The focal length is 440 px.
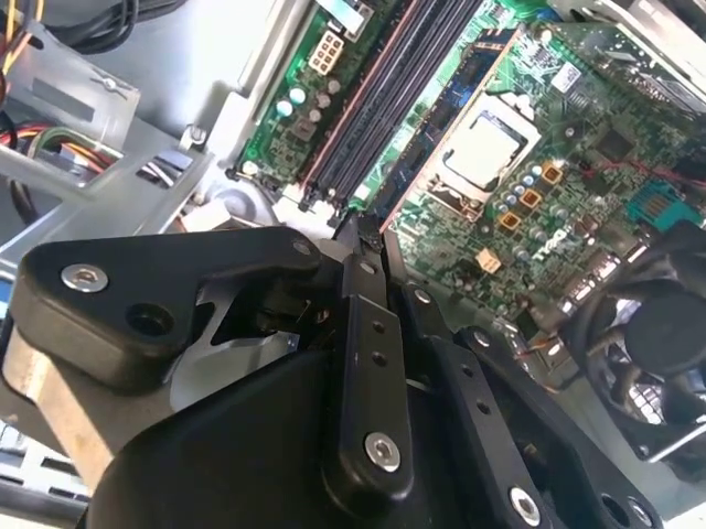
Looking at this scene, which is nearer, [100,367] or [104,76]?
[100,367]

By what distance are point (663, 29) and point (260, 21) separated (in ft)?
0.614

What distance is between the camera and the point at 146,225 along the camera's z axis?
0.176 metres

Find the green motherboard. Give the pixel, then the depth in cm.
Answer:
(519, 220), 27.6 cm

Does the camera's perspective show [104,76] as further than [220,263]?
Yes

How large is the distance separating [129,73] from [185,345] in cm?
23.6

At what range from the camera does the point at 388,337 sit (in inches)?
3.58

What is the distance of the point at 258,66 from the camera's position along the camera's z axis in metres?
0.245

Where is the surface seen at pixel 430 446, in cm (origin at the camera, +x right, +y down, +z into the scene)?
(1.4, 3.3, 7.7)

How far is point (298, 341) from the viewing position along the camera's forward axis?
4.36 inches

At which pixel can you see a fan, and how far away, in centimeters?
(662, 331), 21.3 centimeters

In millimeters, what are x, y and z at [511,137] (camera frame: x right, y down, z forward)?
(92, -73, 252)

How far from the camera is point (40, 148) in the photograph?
20.0 cm

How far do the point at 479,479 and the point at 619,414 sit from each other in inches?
7.36

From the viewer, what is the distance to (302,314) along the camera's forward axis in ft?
0.365

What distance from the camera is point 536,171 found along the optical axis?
0.259m

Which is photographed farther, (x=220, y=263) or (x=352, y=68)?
(x=352, y=68)

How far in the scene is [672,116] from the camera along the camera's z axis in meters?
0.224

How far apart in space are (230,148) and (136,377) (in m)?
0.216
